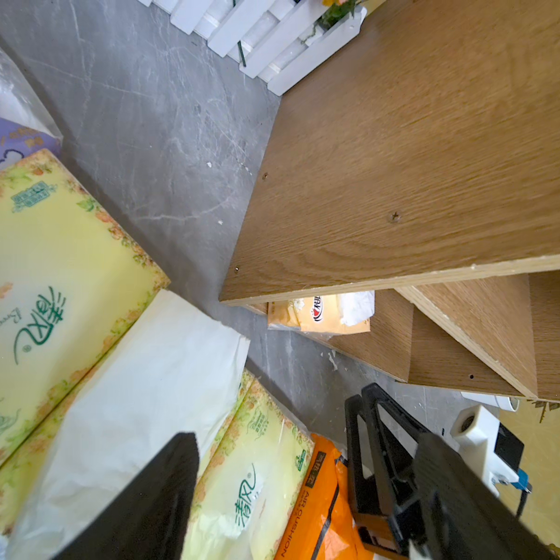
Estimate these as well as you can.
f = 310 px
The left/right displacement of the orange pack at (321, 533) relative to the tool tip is 1.5 cm right.
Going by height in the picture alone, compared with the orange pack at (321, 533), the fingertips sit higher.
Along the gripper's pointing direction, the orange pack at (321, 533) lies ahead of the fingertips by 6.3 cm.
